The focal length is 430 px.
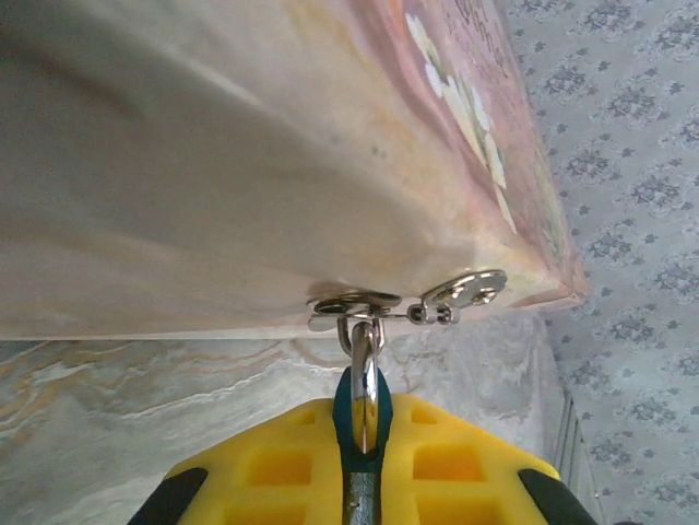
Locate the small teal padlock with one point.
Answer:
(344, 421)

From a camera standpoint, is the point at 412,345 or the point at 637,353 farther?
the point at 637,353

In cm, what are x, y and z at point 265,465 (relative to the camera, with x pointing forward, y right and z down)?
(7.0, -1.5, 3.3)

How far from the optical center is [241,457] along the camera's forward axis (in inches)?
2.59

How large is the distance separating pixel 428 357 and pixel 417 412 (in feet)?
0.564

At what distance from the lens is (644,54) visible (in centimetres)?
52.8

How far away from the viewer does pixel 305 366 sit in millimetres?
159

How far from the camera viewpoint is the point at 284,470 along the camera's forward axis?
0.231ft

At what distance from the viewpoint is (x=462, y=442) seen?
0.231 ft

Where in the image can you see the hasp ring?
[352,305]

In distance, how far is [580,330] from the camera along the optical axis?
0.609 meters

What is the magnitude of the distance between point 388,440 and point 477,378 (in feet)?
0.854

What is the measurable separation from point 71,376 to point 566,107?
64.3 centimetres

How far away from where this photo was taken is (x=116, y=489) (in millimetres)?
96

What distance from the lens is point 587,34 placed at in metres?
0.554

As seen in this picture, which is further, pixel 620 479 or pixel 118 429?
pixel 620 479

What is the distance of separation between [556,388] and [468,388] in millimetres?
320

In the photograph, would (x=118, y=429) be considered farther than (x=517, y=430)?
No

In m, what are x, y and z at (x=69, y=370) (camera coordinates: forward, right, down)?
(0.094, -0.063, 0.024)
